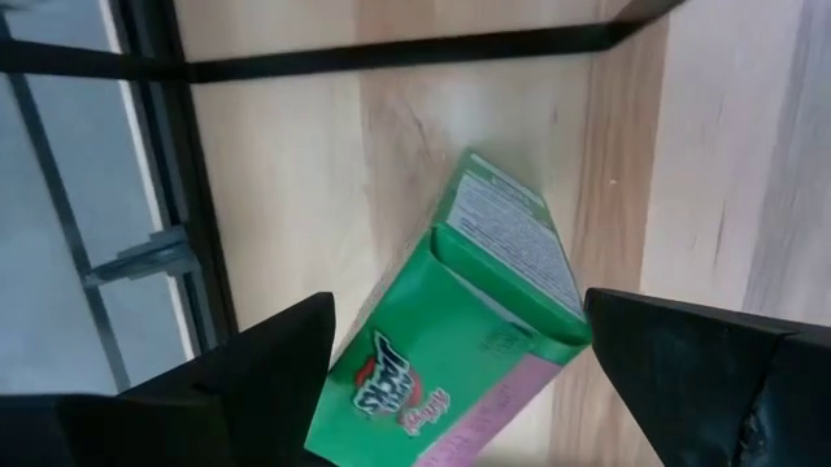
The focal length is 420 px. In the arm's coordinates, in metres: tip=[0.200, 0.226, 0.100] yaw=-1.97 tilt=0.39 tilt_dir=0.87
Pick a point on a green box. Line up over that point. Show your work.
Green box: pixel (453, 323)
Spot straight below the gripper: (458, 310)
Error right in the image ≈ 0.004 m
Error up in the image ≈ 0.005 m, ignoring height (the point only appears below the landing spot because of the viewpoint)
Image right, in the arm's axes = (cos(yaw), sin(yaw)) = (cos(-1.97), sin(-1.97)) = (-0.389, -0.921)
Image up, in the arm's axes = (-sin(yaw), cos(yaw)) = (0.921, -0.389)
Move = error right * image right + error up * image up = 0.004 * (-0.389, -0.921) + 0.005 * (0.921, -0.389) = (0.003, -0.006) m
Target = tip + move = (0.200, 0.226) + (0.003, -0.006) = (0.203, 0.220) m
Distance to move = sqrt(0.003^2 + (-0.006)^2) = 0.007 m
Already lined up (within 0.02 m)? 0.007 < 0.02, so yes
